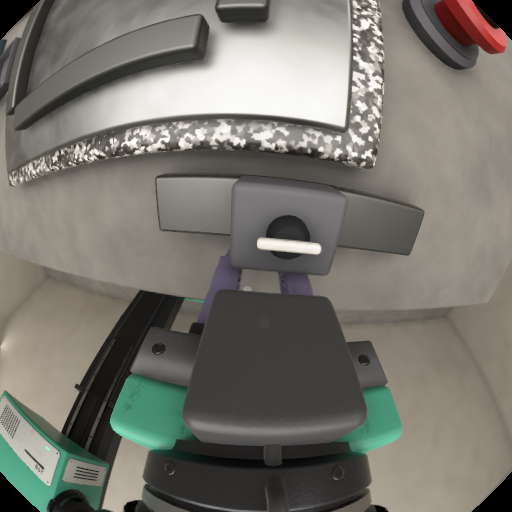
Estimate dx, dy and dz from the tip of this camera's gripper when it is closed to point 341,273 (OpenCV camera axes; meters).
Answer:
(0.082, 0.026, 0.022)

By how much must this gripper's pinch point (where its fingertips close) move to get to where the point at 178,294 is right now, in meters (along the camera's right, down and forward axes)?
(-0.093, 0.052, 0.048)

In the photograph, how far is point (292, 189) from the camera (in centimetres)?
9.2

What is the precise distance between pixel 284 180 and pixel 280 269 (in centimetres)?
5.1

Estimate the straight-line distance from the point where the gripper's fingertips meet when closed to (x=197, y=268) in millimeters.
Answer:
72

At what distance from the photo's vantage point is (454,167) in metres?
0.12

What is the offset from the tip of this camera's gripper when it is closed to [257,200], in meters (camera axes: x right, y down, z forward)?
(-0.004, -0.019, -0.074)

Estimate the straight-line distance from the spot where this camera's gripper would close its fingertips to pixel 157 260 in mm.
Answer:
112

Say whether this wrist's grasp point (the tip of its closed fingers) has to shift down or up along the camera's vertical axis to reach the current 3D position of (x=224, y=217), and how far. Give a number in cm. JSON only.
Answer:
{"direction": "up", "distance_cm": 1.9}

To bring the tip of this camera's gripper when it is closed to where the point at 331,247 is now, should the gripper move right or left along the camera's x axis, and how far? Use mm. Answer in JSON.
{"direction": "right", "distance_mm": 37}

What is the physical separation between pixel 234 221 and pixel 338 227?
0.05m

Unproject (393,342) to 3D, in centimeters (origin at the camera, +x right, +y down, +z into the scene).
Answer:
(101.2, 63.6, 114.8)

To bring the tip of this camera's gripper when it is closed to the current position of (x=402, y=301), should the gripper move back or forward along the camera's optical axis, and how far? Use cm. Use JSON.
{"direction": "forward", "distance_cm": 3.9}

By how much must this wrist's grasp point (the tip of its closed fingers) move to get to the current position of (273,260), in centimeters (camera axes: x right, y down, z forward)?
(0.5, 1.1, -5.8)

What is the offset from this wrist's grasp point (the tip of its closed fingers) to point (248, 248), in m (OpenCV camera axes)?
(-0.008, 0.004, -0.061)

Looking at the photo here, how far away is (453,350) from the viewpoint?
971 mm

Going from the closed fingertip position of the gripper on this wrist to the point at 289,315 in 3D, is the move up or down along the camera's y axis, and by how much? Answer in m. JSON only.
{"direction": "down", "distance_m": 0.021}

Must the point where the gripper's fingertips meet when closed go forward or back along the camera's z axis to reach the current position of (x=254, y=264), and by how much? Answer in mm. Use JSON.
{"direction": "back", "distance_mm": 56}

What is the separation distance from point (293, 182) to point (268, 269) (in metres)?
0.05

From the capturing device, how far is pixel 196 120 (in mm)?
106
